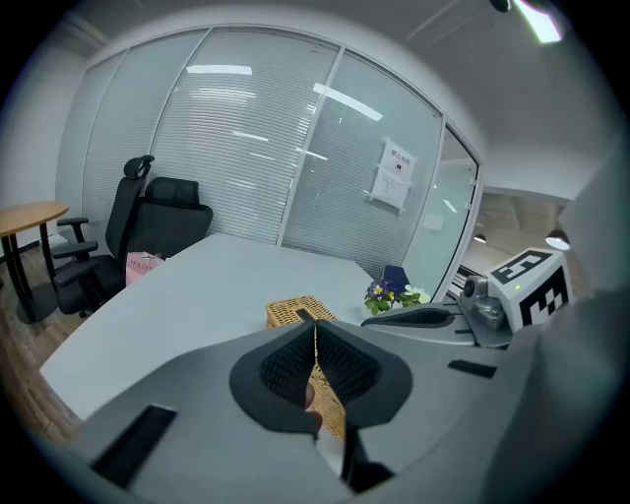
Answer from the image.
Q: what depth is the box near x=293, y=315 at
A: 0.274 meters
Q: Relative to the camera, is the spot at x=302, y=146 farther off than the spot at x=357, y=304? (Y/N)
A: Y
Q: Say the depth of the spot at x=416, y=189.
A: 1.058 meters
